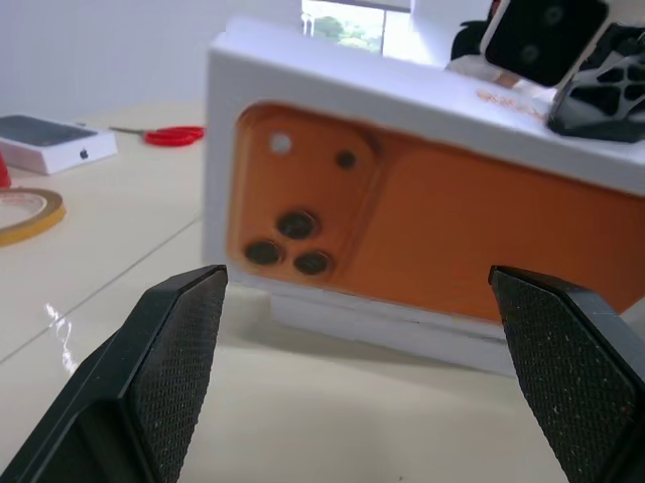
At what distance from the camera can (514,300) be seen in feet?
0.302

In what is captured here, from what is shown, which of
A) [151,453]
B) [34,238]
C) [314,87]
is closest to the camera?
[151,453]

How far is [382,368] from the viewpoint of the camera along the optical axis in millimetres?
209

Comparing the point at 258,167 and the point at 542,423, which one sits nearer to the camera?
the point at 542,423

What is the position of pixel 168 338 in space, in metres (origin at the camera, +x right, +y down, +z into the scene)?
(-0.026, 0.016, 0.067)

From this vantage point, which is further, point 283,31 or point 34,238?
point 34,238

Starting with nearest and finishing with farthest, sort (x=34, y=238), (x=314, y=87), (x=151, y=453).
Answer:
(x=151, y=453) → (x=314, y=87) → (x=34, y=238)

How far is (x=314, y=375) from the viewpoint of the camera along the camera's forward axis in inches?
8.00

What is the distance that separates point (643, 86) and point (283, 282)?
0.473ft

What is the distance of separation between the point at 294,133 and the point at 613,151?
100 millimetres

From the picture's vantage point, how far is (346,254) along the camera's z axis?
16.0 cm

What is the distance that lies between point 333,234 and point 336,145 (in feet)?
0.123

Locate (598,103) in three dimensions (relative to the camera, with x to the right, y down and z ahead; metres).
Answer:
(0.086, -0.044, 0.123)

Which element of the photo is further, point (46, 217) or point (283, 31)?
point (46, 217)

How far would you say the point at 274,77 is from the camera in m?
0.120

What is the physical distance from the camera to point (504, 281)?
9.7 cm

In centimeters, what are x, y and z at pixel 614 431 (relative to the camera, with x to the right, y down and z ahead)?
(4.4, 2.9, 5.9)

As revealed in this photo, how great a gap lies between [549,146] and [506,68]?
9.3 centimetres

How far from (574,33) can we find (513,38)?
25mm

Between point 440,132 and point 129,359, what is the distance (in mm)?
105

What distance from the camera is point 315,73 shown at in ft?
0.386

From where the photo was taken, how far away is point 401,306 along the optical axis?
17.4cm

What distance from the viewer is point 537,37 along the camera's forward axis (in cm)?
18.4
